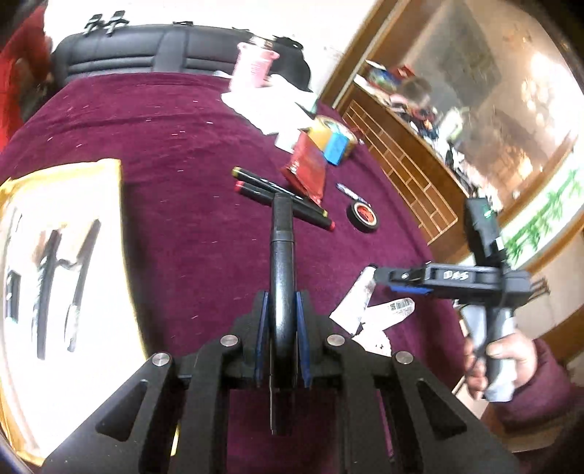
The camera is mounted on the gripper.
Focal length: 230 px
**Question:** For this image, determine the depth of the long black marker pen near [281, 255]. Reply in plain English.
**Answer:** Along the camera's viewing axis, the long black marker pen near [281, 255] is 12.4 centimetres out.

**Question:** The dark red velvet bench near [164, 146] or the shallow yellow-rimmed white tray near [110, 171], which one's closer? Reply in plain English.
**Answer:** Between the shallow yellow-rimmed white tray near [110, 171] and the dark red velvet bench near [164, 146], the one more in the foreground is the shallow yellow-rimmed white tray.

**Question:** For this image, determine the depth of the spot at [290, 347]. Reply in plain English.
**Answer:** The depth at the spot at [290, 347] is 10.3 centimetres.

